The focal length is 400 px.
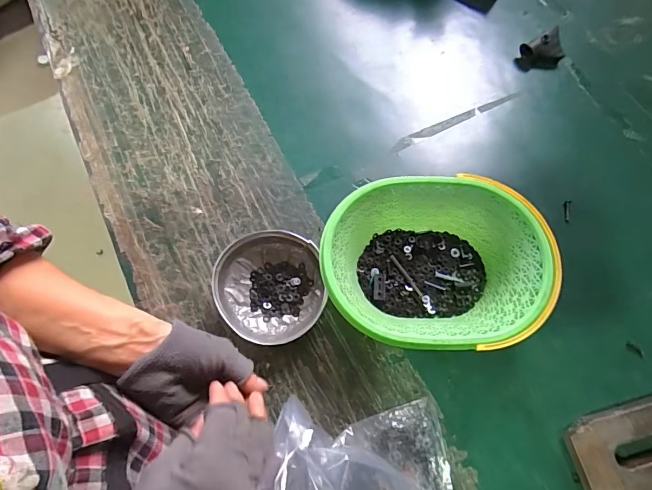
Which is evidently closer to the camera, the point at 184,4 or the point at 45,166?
the point at 184,4

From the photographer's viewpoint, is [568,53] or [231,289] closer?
[231,289]

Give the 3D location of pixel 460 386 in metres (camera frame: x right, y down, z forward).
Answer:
(0.167, 0.176, 0.498)

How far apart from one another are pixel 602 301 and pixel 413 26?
55.3 centimetres

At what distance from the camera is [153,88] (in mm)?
648

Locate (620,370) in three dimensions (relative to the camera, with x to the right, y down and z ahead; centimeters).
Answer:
(36.8, 15.7, 50.0)

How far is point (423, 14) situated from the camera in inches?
28.89

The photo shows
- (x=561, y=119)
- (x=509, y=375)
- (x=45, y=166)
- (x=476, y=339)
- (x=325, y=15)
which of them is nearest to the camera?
(x=476, y=339)

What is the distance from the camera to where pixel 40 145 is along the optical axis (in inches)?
62.55

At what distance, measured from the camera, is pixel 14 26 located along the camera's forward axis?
1.670 m

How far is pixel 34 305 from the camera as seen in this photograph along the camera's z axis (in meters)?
0.320

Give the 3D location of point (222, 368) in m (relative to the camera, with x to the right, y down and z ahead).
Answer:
(-0.094, 0.112, 0.364)

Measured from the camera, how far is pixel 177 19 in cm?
69.3

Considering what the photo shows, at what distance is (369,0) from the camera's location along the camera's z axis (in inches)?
28.74

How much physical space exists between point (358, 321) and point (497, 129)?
39.8 centimetres

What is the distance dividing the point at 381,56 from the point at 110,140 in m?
0.459

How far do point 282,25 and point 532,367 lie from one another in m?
0.656

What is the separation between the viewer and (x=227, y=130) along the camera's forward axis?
0.619m

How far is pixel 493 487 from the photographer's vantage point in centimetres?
45.6

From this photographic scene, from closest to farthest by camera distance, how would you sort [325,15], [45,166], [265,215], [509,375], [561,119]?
[509,375] → [265,215] → [561,119] → [325,15] → [45,166]

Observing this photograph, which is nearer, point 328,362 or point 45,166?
point 328,362

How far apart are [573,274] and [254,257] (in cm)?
43.9

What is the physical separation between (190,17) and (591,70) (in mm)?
689
